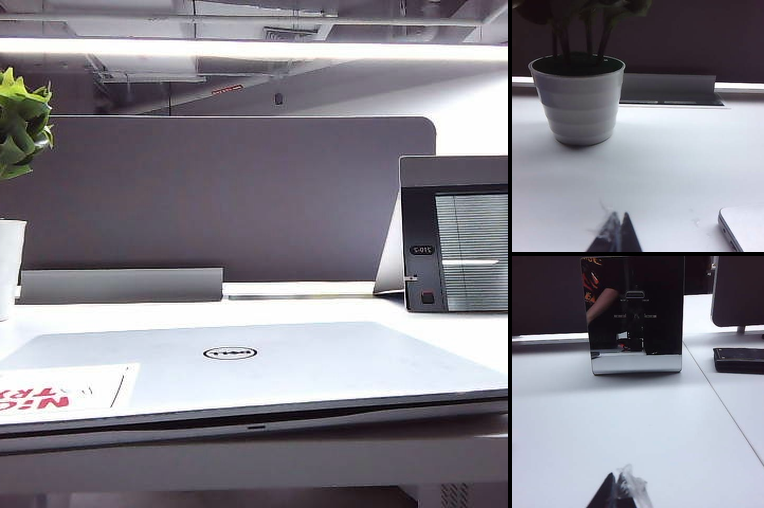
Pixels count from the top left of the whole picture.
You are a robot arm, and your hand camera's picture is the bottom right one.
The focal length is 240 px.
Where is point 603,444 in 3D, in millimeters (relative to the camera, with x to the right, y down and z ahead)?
(-48, 87, 335)

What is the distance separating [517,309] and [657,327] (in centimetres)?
45.6

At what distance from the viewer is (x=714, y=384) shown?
0.475 m

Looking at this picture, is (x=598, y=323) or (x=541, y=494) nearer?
(x=541, y=494)

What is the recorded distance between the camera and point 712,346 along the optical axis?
2.181 feet

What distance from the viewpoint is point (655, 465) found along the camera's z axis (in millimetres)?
298

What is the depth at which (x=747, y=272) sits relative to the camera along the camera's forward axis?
0.675m

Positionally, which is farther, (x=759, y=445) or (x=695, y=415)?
(x=695, y=415)

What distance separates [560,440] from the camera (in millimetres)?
345

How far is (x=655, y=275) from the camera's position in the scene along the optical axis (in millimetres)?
455

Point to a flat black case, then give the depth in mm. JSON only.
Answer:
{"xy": [757, 359], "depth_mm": 513}

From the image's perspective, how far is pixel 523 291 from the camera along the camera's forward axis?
0.676 metres

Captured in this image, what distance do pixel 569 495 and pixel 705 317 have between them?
84.3cm

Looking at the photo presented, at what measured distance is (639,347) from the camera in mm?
503

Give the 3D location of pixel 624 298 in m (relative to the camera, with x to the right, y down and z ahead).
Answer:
(-0.027, -0.164, 0.468)

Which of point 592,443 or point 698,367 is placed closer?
point 592,443

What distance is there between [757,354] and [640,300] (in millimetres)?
288

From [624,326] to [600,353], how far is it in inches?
3.02
